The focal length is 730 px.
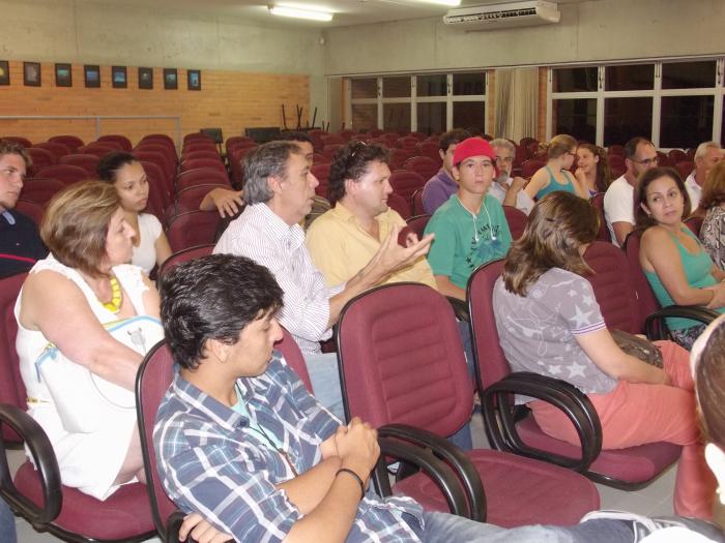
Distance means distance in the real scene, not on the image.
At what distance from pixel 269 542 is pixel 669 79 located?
1304 centimetres

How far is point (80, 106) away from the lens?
540 inches

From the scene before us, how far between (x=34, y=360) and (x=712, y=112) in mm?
12420

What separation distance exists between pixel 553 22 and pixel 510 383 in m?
12.2

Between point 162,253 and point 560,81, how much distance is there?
38.8 ft

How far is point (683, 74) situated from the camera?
1238cm

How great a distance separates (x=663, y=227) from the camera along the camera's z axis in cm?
347

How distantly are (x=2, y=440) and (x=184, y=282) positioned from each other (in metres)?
1.00

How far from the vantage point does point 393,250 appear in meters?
2.57

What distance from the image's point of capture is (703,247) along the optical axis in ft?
12.7

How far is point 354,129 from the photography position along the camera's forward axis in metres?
17.5

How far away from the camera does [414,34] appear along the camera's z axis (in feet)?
51.3

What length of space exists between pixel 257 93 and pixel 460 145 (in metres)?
13.2

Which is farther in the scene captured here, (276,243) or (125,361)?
(276,243)

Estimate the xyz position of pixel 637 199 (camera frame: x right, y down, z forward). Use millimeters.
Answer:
(1372, -362, 3627)

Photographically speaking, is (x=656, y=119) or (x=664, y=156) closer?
(x=664, y=156)

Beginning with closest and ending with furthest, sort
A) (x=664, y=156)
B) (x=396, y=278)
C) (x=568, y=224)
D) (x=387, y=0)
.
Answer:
(x=568, y=224) → (x=396, y=278) → (x=664, y=156) → (x=387, y=0)

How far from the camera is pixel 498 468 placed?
2.25 m

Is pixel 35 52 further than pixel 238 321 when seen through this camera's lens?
Yes

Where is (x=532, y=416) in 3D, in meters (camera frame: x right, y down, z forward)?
(0.61, 0.52, 2.60)

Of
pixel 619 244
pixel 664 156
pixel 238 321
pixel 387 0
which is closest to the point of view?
pixel 238 321

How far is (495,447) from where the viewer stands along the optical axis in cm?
251

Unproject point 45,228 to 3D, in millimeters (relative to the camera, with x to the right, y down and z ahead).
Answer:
(-925, -127, 2117)
